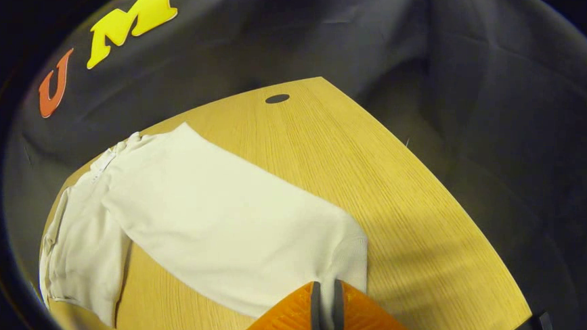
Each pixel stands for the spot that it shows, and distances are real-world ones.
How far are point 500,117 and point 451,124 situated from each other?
0.175 m

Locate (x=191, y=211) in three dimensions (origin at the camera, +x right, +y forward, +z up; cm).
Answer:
(-11.6, 22.1, -5.4)

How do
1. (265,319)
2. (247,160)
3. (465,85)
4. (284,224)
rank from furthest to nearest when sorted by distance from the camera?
(465,85)
(247,160)
(284,224)
(265,319)

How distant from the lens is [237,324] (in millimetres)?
115

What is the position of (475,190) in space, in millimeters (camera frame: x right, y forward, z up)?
(502, 444, -59)

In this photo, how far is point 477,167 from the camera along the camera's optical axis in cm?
42.7

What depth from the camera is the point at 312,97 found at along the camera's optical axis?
1.431 ft

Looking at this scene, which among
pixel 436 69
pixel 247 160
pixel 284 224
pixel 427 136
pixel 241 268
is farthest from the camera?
pixel 427 136

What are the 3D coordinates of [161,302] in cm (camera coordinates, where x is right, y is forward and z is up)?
(-13.1, 13.3, -13.2)

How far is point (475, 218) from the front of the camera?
45.0 cm

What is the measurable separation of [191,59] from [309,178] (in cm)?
54.2

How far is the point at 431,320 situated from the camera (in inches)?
3.44

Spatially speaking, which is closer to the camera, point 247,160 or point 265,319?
point 265,319

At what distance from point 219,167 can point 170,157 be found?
12.7 centimetres

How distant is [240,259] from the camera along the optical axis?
16.2 cm

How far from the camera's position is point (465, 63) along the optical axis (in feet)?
1.216

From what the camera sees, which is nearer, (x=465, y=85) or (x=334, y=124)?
(x=334, y=124)

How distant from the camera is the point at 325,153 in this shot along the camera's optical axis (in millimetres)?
261

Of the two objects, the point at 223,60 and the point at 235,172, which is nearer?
the point at 235,172

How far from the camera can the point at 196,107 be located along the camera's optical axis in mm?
583

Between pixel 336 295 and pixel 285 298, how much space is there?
0.030 meters

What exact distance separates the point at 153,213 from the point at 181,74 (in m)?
0.480

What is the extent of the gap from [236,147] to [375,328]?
304 millimetres
